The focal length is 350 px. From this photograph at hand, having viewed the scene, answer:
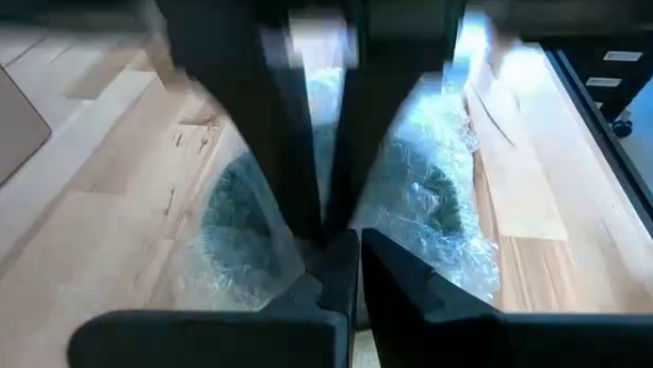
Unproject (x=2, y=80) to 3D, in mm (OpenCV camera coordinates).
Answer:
(-233, -74, 246)

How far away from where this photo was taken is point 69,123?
0.294 metres

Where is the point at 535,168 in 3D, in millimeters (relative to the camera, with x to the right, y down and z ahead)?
(156, -12, 257)

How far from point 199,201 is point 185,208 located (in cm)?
1.0

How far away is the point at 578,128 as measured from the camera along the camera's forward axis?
0.290m

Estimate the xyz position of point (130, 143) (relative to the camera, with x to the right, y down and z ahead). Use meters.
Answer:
(-0.158, -0.033, 0.276)

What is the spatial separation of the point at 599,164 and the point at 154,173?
33.3 centimetres

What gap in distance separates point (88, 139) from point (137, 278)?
150 mm

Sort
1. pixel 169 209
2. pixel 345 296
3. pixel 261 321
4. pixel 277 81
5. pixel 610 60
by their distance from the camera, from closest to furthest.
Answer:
pixel 261 321
pixel 345 296
pixel 277 81
pixel 169 209
pixel 610 60

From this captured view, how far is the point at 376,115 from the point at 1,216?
27.3 centimetres

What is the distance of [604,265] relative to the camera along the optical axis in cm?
20.0

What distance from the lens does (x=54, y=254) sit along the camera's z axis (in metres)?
0.208

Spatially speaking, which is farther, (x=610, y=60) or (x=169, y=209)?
(x=610, y=60)

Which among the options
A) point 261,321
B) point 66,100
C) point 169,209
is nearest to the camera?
point 261,321

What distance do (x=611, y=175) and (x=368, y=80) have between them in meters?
0.260

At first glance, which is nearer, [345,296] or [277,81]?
[345,296]

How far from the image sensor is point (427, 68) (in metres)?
0.082

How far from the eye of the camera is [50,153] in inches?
10.55

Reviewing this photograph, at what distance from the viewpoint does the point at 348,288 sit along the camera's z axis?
0.224ft

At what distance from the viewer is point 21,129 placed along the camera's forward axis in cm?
26.0

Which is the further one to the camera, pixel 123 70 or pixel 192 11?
pixel 123 70

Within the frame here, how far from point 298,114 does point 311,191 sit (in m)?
0.023

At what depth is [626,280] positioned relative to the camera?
0.194 meters
